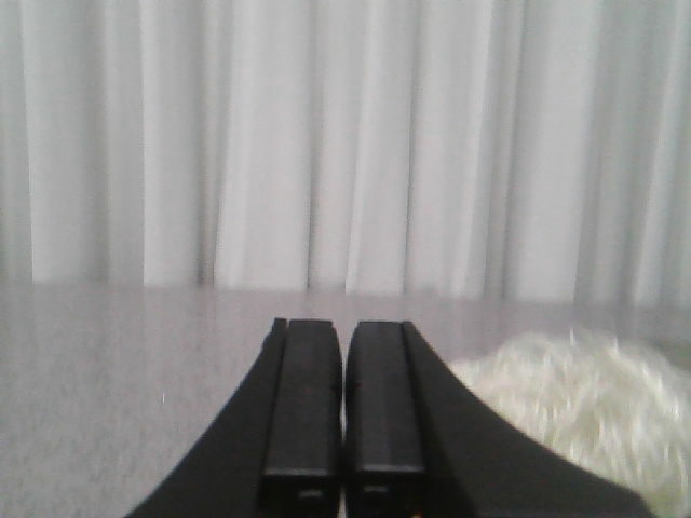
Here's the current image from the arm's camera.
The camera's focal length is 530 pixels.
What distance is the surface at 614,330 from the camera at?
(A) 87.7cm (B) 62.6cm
B
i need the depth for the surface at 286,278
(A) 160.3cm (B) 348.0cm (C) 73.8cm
C
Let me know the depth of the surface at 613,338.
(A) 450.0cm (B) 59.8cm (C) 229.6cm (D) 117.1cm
B
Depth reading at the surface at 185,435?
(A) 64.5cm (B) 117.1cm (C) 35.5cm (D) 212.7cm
C
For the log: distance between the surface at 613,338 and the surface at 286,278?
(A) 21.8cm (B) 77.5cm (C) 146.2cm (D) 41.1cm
D
